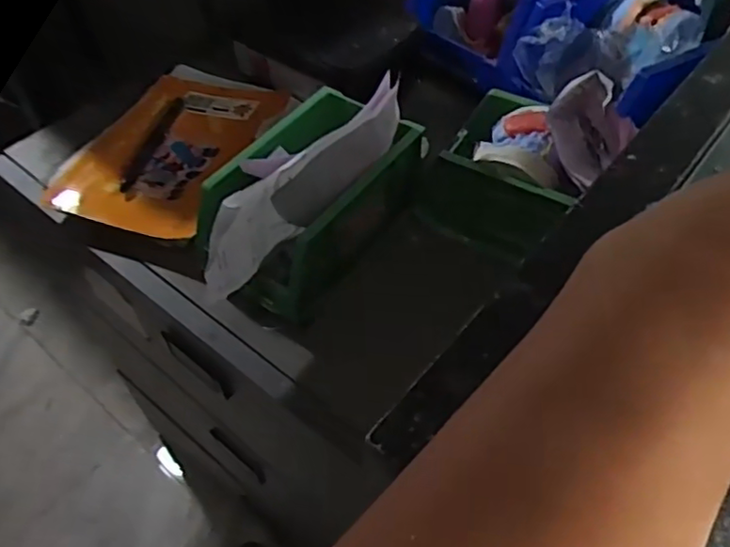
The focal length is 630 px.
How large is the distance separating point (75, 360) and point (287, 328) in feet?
2.24

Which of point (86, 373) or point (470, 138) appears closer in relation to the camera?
point (470, 138)

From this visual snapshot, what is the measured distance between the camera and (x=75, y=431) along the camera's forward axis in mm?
974

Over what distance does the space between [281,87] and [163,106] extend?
4.60 inches

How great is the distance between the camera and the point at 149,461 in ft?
3.27

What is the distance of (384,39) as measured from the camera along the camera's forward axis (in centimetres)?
60.3

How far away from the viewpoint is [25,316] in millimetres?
1089

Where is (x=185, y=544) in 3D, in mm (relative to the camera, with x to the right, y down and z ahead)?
(-257, 389, 908)

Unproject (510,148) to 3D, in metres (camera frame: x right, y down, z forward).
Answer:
(0.106, -0.091, 0.461)

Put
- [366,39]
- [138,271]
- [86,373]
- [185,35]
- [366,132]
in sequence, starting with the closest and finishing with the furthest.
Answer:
[366,132] < [138,271] < [366,39] < [86,373] < [185,35]

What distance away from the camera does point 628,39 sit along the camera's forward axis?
53.7cm

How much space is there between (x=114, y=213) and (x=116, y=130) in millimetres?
96

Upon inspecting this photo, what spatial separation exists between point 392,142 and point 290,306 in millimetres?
148

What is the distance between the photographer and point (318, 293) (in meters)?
0.47

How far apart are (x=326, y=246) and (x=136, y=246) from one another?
17.0 cm

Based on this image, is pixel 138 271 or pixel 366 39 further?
pixel 366 39

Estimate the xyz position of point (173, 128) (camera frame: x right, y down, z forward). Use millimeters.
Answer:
(-181, -137, 599)

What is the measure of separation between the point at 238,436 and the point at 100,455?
50.5 centimetres

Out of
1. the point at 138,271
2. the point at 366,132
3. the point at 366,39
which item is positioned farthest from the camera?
the point at 366,39

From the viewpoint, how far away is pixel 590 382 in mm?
158

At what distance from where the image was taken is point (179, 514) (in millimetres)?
910

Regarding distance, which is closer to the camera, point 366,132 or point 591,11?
point 366,132

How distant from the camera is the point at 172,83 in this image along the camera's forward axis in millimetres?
635
